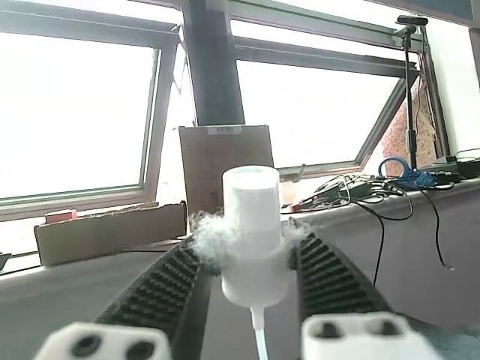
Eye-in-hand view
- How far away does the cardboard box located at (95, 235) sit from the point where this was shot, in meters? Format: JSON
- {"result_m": 0.431}
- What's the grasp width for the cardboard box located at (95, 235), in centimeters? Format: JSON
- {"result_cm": 5.4}
